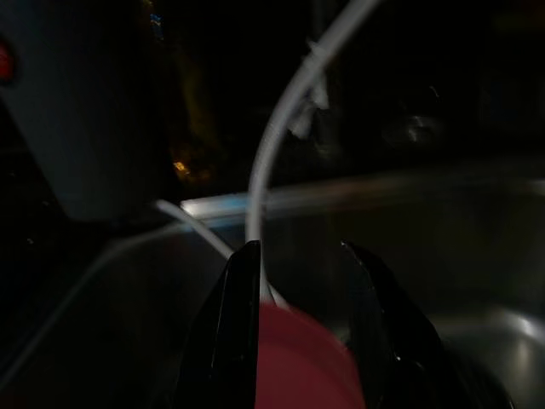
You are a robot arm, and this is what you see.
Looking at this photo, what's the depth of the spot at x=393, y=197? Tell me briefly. Its depth is about 0.34 metres.
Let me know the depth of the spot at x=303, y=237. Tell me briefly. I'd say 0.36 metres.
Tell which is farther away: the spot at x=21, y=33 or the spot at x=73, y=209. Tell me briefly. Looks like the spot at x=73, y=209.
